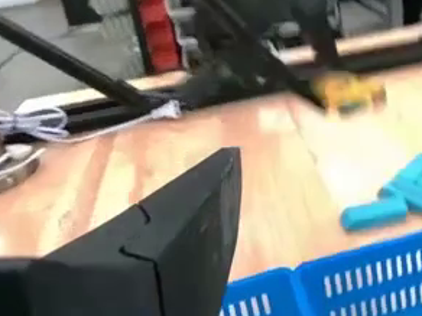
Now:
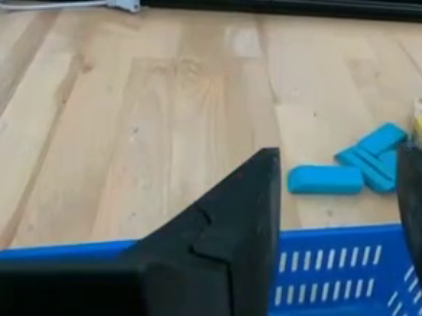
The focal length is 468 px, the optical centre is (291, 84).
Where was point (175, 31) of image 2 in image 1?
[214, 124]
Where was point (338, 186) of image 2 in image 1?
[386, 216]
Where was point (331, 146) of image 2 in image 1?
[373, 186]
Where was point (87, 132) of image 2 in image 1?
hidden
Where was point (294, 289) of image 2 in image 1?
[365, 304]
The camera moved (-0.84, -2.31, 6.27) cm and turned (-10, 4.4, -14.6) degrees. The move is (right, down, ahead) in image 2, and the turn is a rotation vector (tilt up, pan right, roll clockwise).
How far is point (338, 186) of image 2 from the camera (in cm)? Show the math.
Same point in image 1: (386, 216)
Lens distortion: small
Corrected for the turn = (386, 216) rotated by (10, -4.4, 14.6) degrees = (322, 145)
Shift in y = 145 − 186 = -41 px
Pixels from centre = 145 − 84 = 61 px
Depth = (focal length × move down − pixels from centre × move ahead) ÷ shift = (468 × (-2.31) − 61 × 6.27) ÷ (-41) = (-1081.08 − 382.47) ÷ (-41) = -1463.55 ÷ (-41) = 35.7 cm
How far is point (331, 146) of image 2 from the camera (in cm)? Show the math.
Same point in image 1: (373, 186)
Lens distortion: small
Corrected for the turn = (373, 186) rotated by (10, -4.4, 14.6) degrees = (318, 115)
Shift in y = 115 − 146 = -31 px
Pixels from centre = 115 − 84 = 31 px
Depth = (focal length × move down − pixels from centre × move ahead) ÷ shift = (468 × (-2.31) − 31 × 6.27) ÷ (-31) = (-1081.08 − 194.37) ÷ (-31) = -1275.45 ÷ (-31) = 41.1 cm
